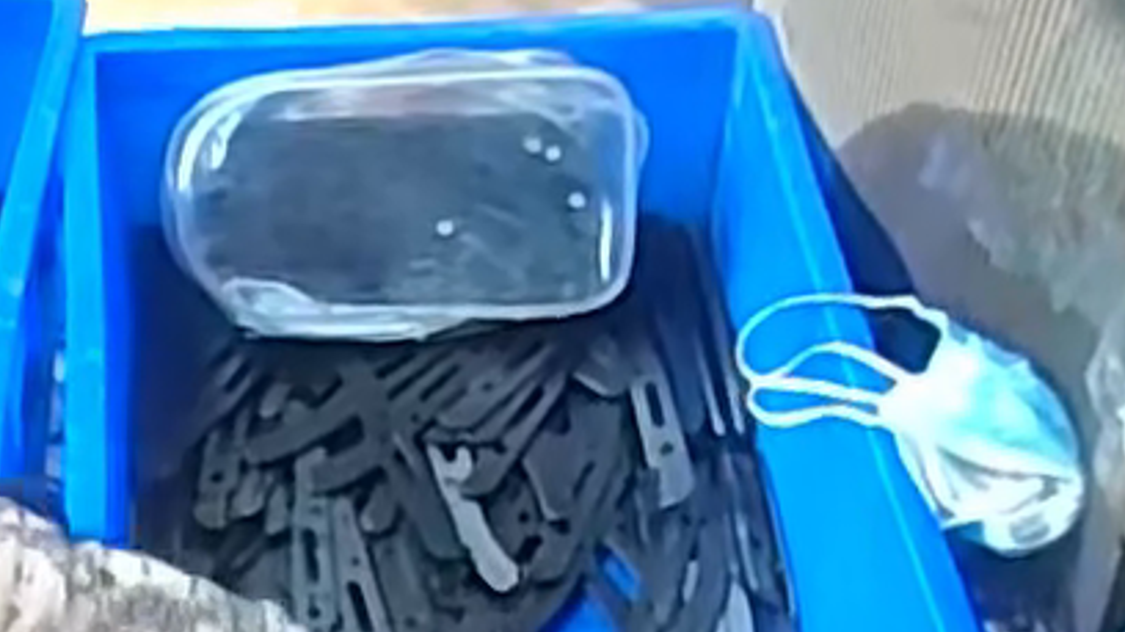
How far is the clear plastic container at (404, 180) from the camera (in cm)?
78.4
